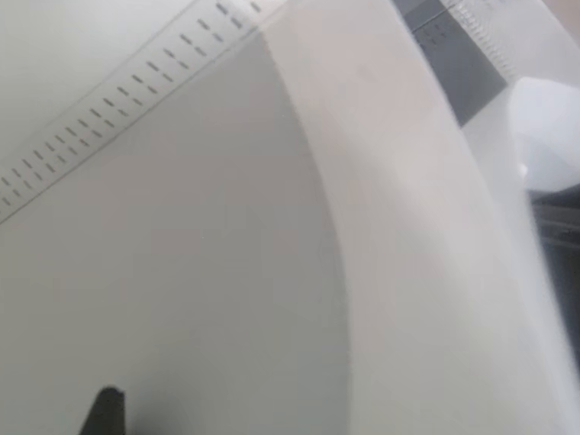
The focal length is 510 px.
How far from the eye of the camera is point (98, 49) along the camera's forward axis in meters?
0.07

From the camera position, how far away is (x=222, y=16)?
0.07 metres

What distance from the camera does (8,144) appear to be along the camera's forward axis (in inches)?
3.35

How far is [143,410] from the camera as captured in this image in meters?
0.08

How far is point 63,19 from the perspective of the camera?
6.9 cm

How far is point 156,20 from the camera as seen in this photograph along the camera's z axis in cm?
6.7

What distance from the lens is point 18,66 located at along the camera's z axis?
0.07 metres

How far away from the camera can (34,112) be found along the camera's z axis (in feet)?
0.26
